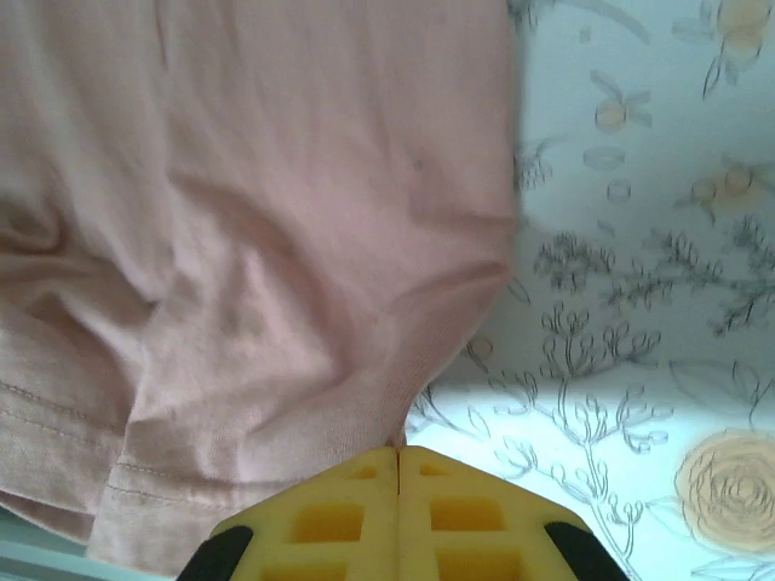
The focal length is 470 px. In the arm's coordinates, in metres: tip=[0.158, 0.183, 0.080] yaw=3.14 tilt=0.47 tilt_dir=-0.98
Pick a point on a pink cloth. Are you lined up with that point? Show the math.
Pink cloth: at (257, 223)
Spot straight below the gripper: (449, 384)
Error right in the picture ≈ -0.065 m
Error up in the picture ≈ 0.056 m
Picture right, in the arm's axes = (cos(yaw), sin(yaw)) = (cos(3.14), sin(3.14)) = (-1.000, 0.002)
Picture up, in the arm's axes = (-sin(yaw), cos(yaw)) = (-0.002, -1.000)
Move = error right × picture right + error up × picture up = -0.065 × (-1.000, 0.002) + 0.056 × (-0.002, -1.000) = (0.065, -0.056) m
New position = tip + move = (0.158, 0.183) + (0.065, -0.056) = (0.223, 0.127) m
Distance to move = √(0.065² + (-0.056)²) = 0.086 m
Lined up (within 0.02 m)? 0.086 ≥ 0.02, so no
